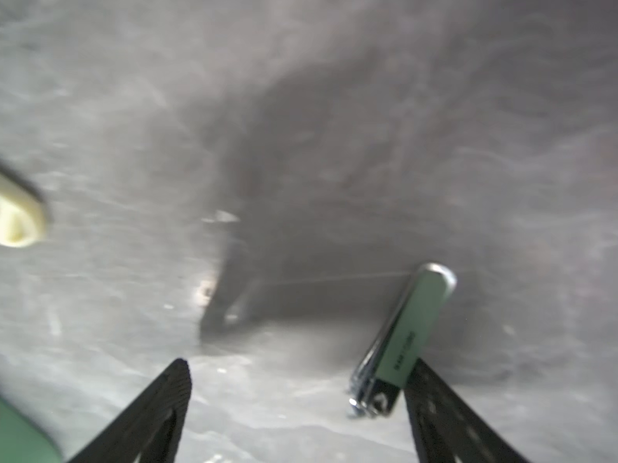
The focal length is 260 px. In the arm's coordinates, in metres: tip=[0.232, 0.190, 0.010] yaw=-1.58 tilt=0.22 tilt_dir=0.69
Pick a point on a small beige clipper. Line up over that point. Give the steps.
Small beige clipper: pixel (14, 221)
Going straight down, the gripper lands at: (284, 361)
Offset right in the image ≈ -0.089 m
Offset up in the image ≈ 0.052 m
Image right, in the arm's axes = (cos(yaw), sin(yaw)) = (cos(-1.58), sin(-1.58)) = (-0.009, -1.000)
Image up, in the arm's axes = (-sin(yaw), cos(yaw)) = (1.000, -0.009)
Move = offset right × image right + offset up × image up = -0.089 × (-0.009, -1.000) + 0.052 × (1.000, -0.009) = (0.053, 0.089) m
Goal = tip + move = (0.232, 0.190) + (0.053, 0.089) = (0.285, 0.279) m
Length of the move = √(0.053² + 0.089²) = 0.104 m
Lined up already (within 0.02 m)? 0.104 ≥ 0.02, so no
